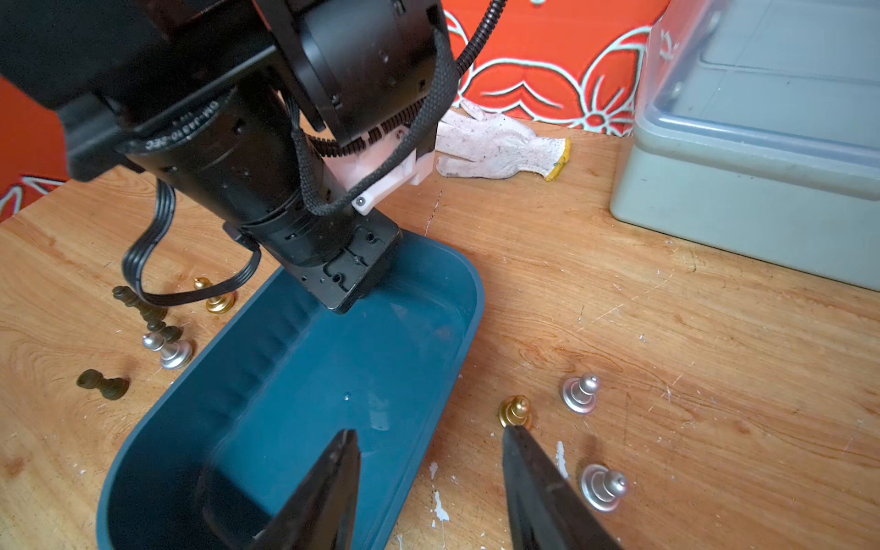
<question>If the glove and the gold pawn located at 514,411 were lined up directly in front of the lens without changing how far each is from it, which would stay fully visible, the glove or the gold pawn located at 514,411?</question>
<answer>The gold pawn.</answer>
<question>Seen from the wrist camera, if the gripper carried a box over to the glove, which way would the gripper move, right or left?</question>
<answer>Right.</answer>
<question>Suppose a hand presses on the camera-view right side of the glove and shoves it sideways; will the glove go toward the gripper or away from the gripper?</question>
<answer>Toward the gripper.</answer>
<question>Would it be a mistake to say the silver pawn located at 579,388 is farther from the camera than the glove?</question>
<answer>Yes.</answer>
<question>Which way, right or left, is the wrong direction to pan the camera to centre the silver pawn located at 579,388?</question>
<answer>Left.</answer>
